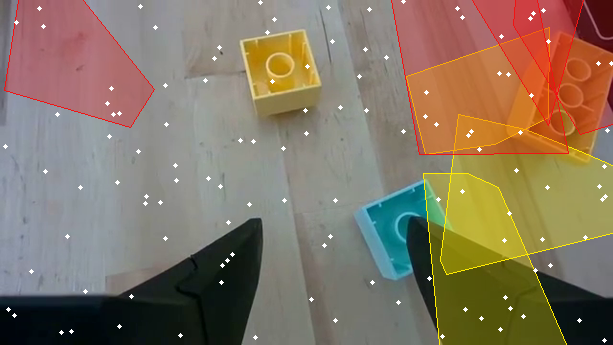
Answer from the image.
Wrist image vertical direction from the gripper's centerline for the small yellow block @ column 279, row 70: Up.
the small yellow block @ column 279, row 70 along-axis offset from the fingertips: 58 millimetres.
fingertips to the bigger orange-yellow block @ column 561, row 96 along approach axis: 60 millimetres.
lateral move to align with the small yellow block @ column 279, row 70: Left 25 millimetres.
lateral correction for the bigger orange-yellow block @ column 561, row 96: Right.
